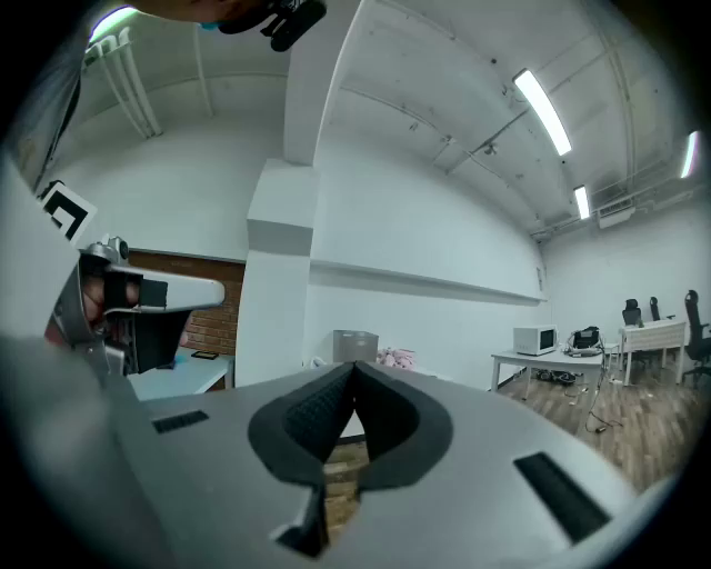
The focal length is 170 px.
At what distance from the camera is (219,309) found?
99.0 centimetres

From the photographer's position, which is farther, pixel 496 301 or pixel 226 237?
pixel 496 301

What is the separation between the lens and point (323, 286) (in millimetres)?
1268

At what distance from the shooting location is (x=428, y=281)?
1606 millimetres

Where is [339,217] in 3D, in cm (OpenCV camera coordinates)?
(-11.3, -50.4, 123.0)

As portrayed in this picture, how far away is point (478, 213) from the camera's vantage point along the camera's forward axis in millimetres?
1964

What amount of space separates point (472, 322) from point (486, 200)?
6.603 ft

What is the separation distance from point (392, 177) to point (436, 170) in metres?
0.838

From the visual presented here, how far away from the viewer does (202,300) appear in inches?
4.51

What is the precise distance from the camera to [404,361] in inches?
39.52

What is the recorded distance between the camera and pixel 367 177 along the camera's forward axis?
140.3cm

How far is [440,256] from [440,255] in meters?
0.014

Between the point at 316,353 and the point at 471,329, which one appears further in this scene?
the point at 471,329

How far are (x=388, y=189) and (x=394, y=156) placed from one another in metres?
0.582

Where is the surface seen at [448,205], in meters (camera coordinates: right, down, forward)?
(1.116, -0.928, 1.737)

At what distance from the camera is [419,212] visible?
1.532m

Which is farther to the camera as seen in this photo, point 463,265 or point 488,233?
point 488,233

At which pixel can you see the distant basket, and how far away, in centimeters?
[357, 345], 91.2 centimeters
